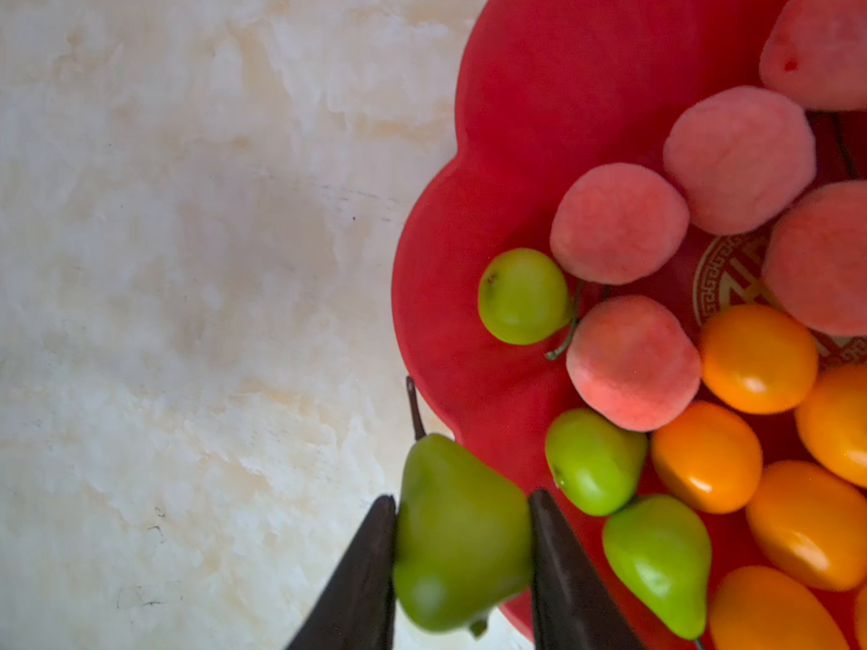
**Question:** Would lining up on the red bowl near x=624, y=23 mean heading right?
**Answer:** yes

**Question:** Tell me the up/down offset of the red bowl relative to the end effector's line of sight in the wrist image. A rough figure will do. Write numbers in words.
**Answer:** up by ten centimetres

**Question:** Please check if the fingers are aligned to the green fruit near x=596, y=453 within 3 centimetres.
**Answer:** no

